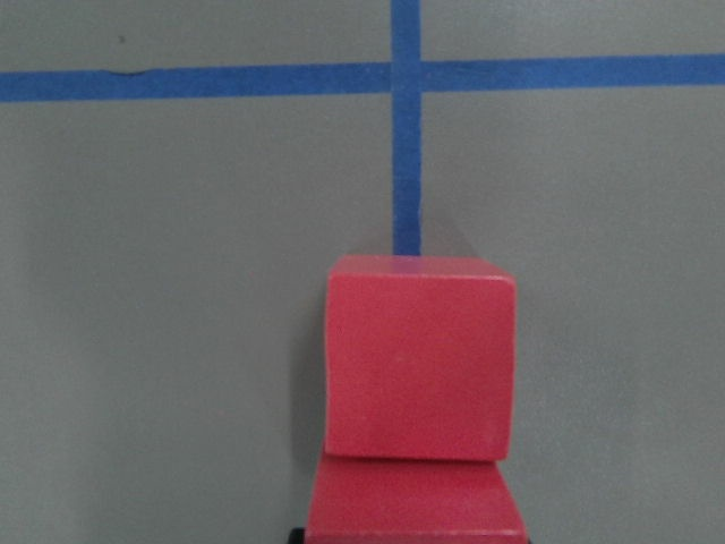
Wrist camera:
<question>What's the range from the camera to the spot at pixel 100,452? Reply in plain English.</question>
<answer>Maybe 199 mm.</answer>
<question>What is the depth value of the spot at pixel 178,299? Reply in plain English.</question>
<answer>It's roughly 190 mm from the lens.</answer>
<question>Along the viewing direction, how far away is the spot at pixel 160,270? Reply in plain English.</question>
<answer>Its depth is about 189 mm.</answer>
<question>So how far away from us is the spot at pixel 624,48 in this picture? Reply in plain English.</question>
<answer>Depth: 174 mm.</answer>
<question>What's the depth of the spot at pixel 182,128 in this frame? Reply in plain English.</question>
<answer>That's 182 mm.</answer>
